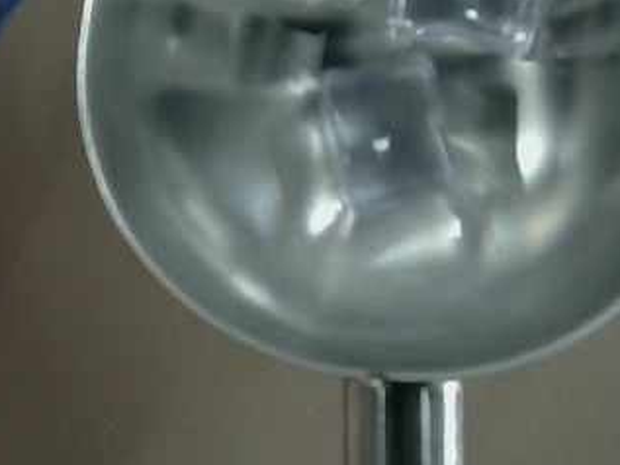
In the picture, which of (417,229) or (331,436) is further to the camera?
(331,436)

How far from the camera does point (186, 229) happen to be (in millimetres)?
137

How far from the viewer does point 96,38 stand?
0.141 meters

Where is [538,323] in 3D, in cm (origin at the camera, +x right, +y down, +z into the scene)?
(3.3, 1.3, 12.8)

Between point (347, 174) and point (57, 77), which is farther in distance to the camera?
point (57, 77)

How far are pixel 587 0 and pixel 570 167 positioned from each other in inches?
1.18

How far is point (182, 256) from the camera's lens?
13.5 centimetres

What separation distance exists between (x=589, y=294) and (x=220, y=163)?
2.34 inches

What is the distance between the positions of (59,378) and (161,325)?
0.124ft

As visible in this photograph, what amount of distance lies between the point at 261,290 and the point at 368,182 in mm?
24

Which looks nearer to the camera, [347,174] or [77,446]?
[347,174]

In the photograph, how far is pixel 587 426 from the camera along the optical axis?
316 millimetres

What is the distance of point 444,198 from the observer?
0.139m

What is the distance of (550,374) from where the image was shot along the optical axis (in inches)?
12.45

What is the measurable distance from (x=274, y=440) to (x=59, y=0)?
6.60 inches

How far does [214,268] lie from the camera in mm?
135

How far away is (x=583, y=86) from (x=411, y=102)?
0.089 feet

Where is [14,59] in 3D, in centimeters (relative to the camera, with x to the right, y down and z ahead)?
(-10.0, -5.9, 31.0)

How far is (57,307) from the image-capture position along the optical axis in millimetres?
306

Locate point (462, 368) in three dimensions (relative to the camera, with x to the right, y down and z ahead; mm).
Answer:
(21, 19, 125)

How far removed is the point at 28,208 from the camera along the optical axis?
307 mm
